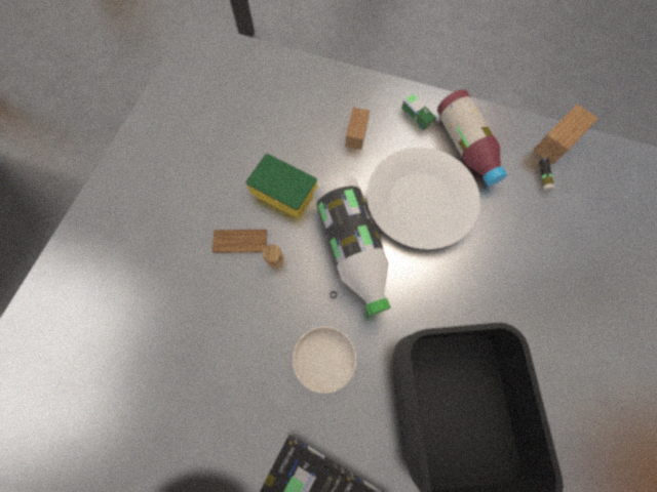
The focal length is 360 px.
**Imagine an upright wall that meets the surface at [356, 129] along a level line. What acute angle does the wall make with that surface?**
~90°

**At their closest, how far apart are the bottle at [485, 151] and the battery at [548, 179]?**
~6.7 cm

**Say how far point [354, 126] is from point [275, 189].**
~16.2 cm

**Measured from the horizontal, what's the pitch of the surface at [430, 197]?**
~0°

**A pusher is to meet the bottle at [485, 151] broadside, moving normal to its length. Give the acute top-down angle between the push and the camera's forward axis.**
~70°

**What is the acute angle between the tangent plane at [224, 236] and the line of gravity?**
~90°

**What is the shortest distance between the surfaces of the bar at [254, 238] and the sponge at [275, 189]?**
~3.8 cm

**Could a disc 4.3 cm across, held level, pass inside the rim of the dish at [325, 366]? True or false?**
true

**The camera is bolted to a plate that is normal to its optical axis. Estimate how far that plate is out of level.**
~19°

